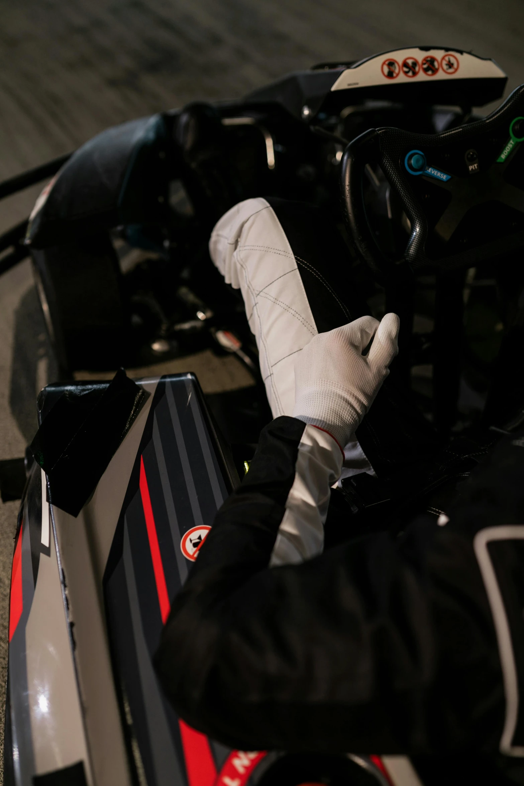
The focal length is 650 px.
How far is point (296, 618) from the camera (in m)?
0.469
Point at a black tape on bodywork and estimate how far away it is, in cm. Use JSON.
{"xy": [84, 438], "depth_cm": 66.0}
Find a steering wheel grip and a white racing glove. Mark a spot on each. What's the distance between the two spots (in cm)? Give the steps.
Steering wheel grip: at (356, 205), depth ≈ 68.9 cm
White racing glove: at (343, 373), depth ≈ 66.1 cm
Gap in the image plane ≈ 18.0 cm
Depth gap = 68.9 - 66.1 = 2.8 cm
Straight-line distance = sqrt(gap in the image plane^2 + depth gap^2) = sqrt(18.0^2 + 2.8^2) = 18.2 cm
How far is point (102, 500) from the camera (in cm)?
63.8
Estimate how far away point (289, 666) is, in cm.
45.5
